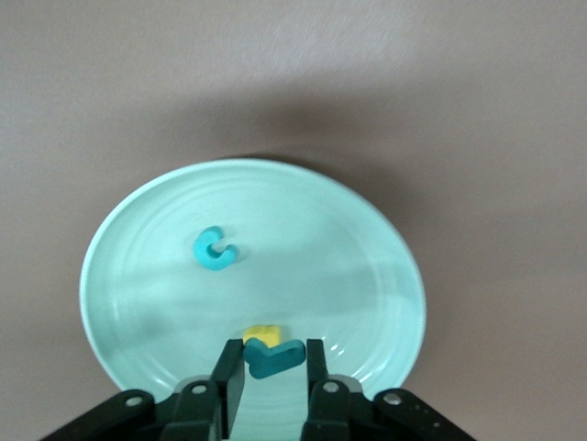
* **green plate pixel:** (321,258)
* **nearer of pixel (180,280) and pixel (455,16):** pixel (455,16)
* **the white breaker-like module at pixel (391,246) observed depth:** not visible
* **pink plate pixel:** not in frame
